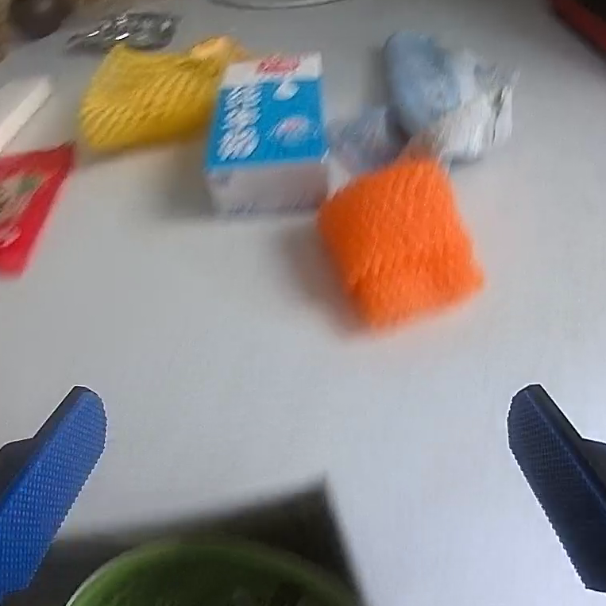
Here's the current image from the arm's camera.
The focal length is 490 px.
The photo shows the milk carton at <264, 159>, relative to the white foam block at <17, 102>, on the right.
the depth move for the milk carton at <264, 159> to reach the white foam block at <17, 102>, relative to the camera, is farther
